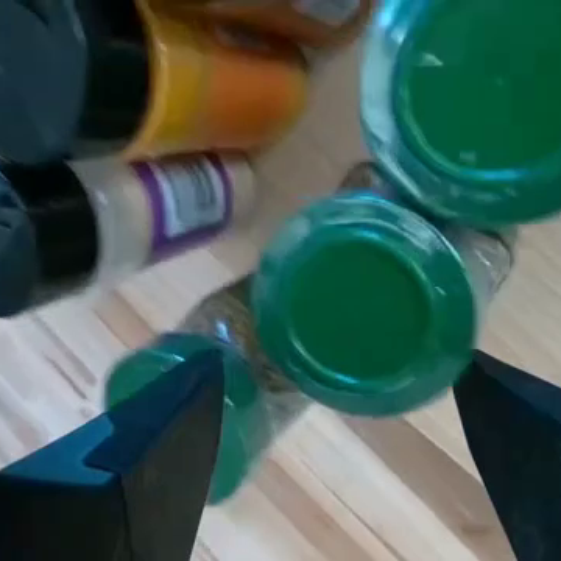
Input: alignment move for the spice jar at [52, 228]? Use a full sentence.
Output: In the wrist camera view, aligning the jaws with the spice jar at [52, 228] takes a move of 75 millimeters to the left and 22 millimeters up.
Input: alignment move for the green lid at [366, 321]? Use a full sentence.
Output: In the wrist camera view, aligning the jaws with the green lid at [366, 321] takes a move of 3 millimeters to the right and 15 millimeters up.
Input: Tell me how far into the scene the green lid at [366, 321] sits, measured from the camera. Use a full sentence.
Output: The depth of the green lid at [366, 321] is 95 millimeters.
